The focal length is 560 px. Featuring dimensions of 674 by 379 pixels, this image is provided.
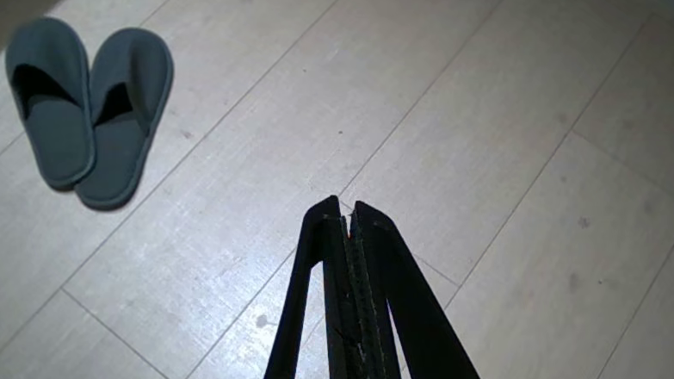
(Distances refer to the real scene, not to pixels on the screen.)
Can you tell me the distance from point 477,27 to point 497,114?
0.152 m

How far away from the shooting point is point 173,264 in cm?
69.7

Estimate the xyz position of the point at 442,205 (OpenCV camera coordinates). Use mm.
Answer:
(140, 23, 764)

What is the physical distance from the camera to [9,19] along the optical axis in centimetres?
81.5

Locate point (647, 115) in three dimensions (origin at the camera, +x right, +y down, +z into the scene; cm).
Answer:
(45.1, -10.5, 84.7)

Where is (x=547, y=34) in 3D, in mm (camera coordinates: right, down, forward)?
(320, -235, 893)

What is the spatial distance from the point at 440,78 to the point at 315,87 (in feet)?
0.607

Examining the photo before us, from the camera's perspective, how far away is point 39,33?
796mm

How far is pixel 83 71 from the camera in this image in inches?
30.69

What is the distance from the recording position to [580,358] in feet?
2.277

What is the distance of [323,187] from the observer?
0.757 m

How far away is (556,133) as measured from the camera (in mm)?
823

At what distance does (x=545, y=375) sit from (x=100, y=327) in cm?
55.0

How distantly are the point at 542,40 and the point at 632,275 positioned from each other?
0.375 meters

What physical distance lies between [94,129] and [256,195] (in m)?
0.237

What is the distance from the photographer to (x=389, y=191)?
76.6cm

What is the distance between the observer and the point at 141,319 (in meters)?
0.664

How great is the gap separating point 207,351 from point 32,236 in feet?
0.899
